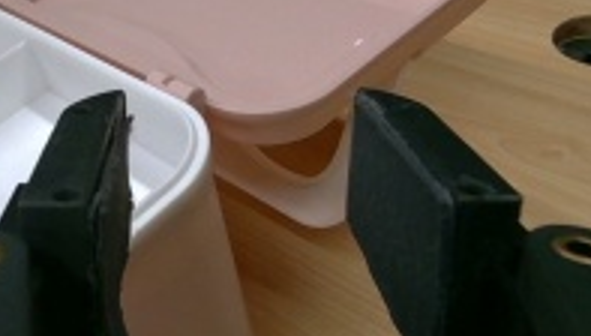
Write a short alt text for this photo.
Gripper beside an open pink box

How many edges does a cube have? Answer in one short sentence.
A cube has 12 edges.

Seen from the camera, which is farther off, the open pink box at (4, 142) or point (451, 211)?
the open pink box at (4, 142)

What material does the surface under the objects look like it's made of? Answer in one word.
Wood

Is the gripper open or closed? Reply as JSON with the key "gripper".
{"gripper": "open"}

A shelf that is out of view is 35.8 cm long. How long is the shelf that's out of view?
The shelf is 35.8 cm long.

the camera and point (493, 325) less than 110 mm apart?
yes

